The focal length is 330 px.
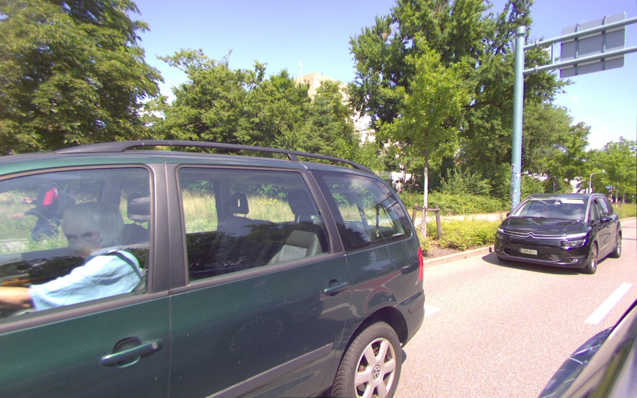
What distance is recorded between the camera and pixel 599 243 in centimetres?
667

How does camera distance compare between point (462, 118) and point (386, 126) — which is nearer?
point (386, 126)

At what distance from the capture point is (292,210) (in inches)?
80.1

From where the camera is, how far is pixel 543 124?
104ft

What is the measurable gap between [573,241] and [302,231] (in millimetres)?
6006

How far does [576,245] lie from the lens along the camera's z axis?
21.2 feet

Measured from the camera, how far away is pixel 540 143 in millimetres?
33093

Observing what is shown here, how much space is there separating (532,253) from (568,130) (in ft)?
117

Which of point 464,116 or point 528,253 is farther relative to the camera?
point 464,116

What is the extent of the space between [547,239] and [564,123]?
39973mm

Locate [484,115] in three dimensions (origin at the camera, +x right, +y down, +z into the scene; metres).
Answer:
(12.16, -5.46, 23.52)

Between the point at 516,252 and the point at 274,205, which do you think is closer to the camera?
the point at 274,205

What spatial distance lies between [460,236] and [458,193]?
14.1 meters

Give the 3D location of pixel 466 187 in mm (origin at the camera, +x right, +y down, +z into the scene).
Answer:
(11097, -520, 23986)

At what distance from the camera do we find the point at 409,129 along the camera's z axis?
9.19m

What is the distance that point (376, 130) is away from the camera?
29.5 ft

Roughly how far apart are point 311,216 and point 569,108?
191ft

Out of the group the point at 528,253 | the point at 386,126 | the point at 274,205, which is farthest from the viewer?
the point at 386,126

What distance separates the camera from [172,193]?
1.71 metres

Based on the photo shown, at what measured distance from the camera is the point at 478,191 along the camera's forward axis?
78.4ft

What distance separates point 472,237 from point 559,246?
265 cm

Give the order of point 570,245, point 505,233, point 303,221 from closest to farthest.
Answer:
point 303,221 → point 570,245 → point 505,233

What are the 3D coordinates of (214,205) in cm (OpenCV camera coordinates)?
(-51, 5, 167)
